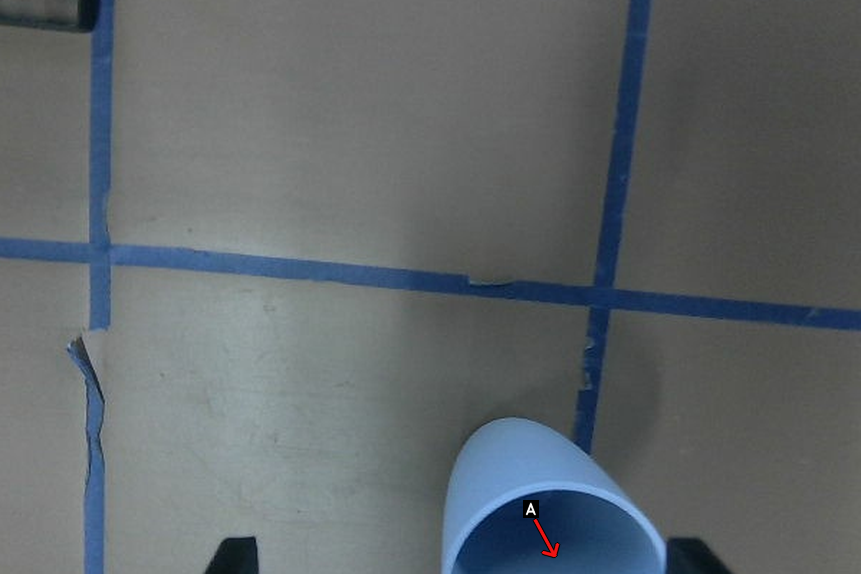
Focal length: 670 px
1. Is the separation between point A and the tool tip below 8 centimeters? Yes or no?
no
